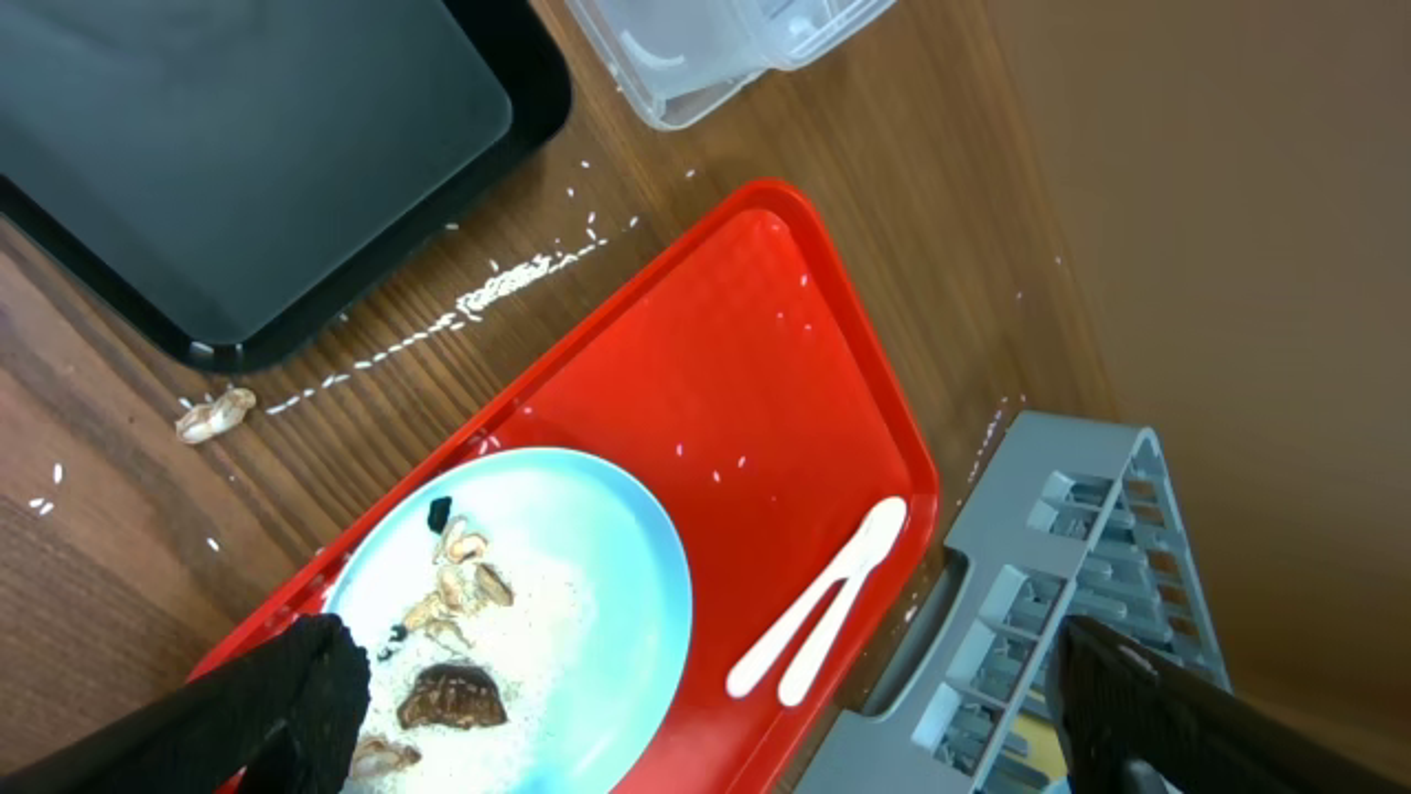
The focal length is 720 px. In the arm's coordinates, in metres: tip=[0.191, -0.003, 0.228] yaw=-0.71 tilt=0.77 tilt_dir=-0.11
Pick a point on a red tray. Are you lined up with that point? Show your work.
Red tray: at (717, 382)
Going straight down, the gripper lands at: (324, 454)
Error right in the image ~ 0.202 m
Error up in the image ~ 0.026 m
Image right, in the arm's axes = (cos(yaw), sin(yaw)) = (cos(-0.71), sin(-0.71)) = (0.758, -0.652)
Image up, in the arm's axes = (-sin(yaw), cos(yaw)) = (0.652, 0.758)
Move = error right * image right + error up * image up = 0.202 * (0.758, -0.652) + 0.026 * (0.652, 0.758) = (0.170, -0.112) m
Goal = tip + move = (0.191, -0.003) + (0.170, -0.112) = (0.361, -0.115) m
Distance to move = sqrt(0.170**2 + (-0.112)**2) = 0.204 m
Lined up (within 0.02 m)? 0.204 >= 0.02, so no
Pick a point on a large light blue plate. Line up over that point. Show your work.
Large light blue plate: at (552, 499)
Going straight down, the gripper lands at: (324, 454)
Error right in the image ~ 0.095 m
Error up in the image ~ -0.028 m
Image right, in the arm's axes = (cos(yaw), sin(yaw)) = (cos(-0.71), sin(-0.71)) = (0.758, -0.652)
Image up, in the arm's axes = (-sin(yaw), cos(yaw)) = (0.652, 0.758)
Move = error right * image right + error up * image up = 0.095 * (0.758, -0.652) + (-0.028) * (0.652, 0.758) = (0.054, -0.083) m
Goal = tip + move = (0.191, -0.003) + (0.054, -0.083) = (0.245, -0.086) m
Distance to move = sqrt(0.054**2 + (-0.083)**2) = 0.099 m
Lined up to begin with (within 0.02 m)? 0.099 >= 0.02, so no
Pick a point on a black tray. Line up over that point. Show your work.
Black tray: at (508, 34)
Going straight down, the gripper lands at: (324, 454)
Error right in the image ~ 0.068 m
Error up in the image ~ 0.176 m
Image right, in the arm's axes = (cos(yaw), sin(yaw)) = (cos(-0.71), sin(-0.71)) = (0.758, -0.652)
Image up, in the arm's axes = (-sin(yaw), cos(yaw)) = (0.652, 0.758)
Move = error right * image right + error up * image up = 0.068 * (0.758, -0.652) + 0.176 * (0.652, 0.758) = (0.166, 0.089) m
Goal = tip + move = (0.191, -0.003) + (0.166, 0.089) = (0.357, 0.086) m
Distance to move = sqrt(0.166**2 + 0.089**2) = 0.188 m
Lined up to begin with (within 0.02 m)? 0.188 >= 0.02, so no
